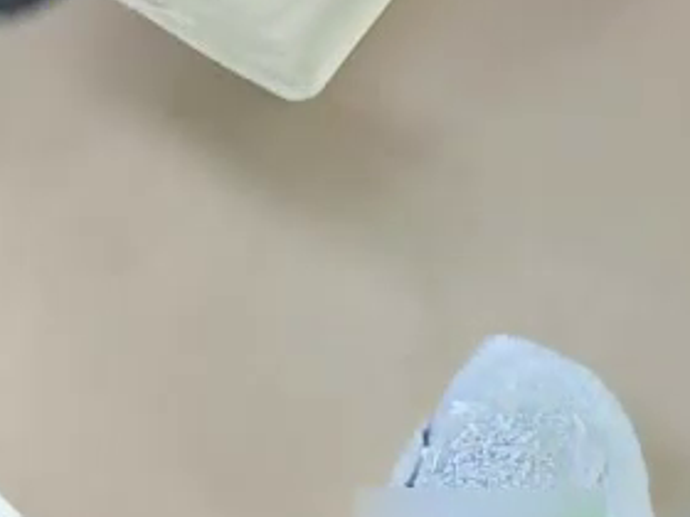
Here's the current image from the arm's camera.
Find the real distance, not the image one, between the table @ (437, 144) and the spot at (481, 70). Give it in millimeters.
Roughly 54 millimeters.
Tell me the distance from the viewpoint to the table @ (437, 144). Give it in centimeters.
Estimated at 53.5 centimeters.
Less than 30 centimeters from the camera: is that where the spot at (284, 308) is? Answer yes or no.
No
